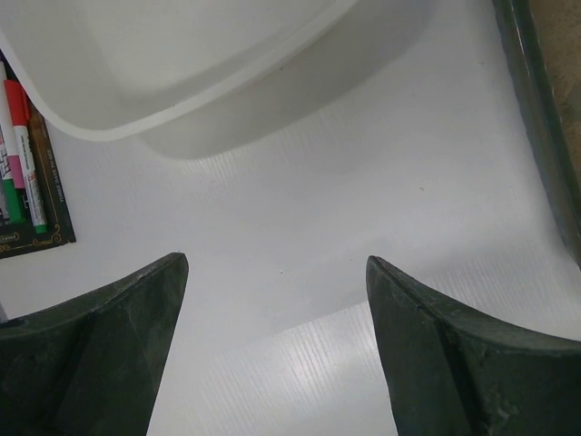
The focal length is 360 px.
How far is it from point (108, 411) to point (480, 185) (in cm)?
29.5

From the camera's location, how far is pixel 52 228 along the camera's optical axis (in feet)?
1.12

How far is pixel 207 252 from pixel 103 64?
196mm

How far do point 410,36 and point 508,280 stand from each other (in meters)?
0.22

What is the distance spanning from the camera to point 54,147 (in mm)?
341

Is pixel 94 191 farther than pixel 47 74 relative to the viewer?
Yes

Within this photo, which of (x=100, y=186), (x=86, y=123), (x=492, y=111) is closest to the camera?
(x=86, y=123)

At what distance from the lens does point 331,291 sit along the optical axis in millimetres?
318

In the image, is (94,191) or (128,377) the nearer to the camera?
(128,377)

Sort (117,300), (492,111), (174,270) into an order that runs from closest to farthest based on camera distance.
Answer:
(117,300) < (174,270) < (492,111)

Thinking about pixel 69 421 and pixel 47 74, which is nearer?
pixel 69 421

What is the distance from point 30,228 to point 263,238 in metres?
0.23

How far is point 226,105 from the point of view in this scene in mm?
313

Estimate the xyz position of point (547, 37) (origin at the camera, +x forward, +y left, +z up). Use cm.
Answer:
(20.8, -15.3, 10.8)

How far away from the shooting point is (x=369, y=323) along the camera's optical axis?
0.32 meters

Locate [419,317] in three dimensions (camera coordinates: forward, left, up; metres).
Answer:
(0.093, -0.034, -0.025)

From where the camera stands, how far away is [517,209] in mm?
287

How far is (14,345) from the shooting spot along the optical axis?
0.200 ft

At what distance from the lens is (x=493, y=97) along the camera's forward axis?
0.922 feet

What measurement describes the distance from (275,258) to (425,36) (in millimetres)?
222

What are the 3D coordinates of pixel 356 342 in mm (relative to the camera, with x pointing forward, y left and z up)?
(320, -60, -110)

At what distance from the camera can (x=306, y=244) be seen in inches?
12.45

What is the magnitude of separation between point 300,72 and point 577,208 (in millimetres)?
222
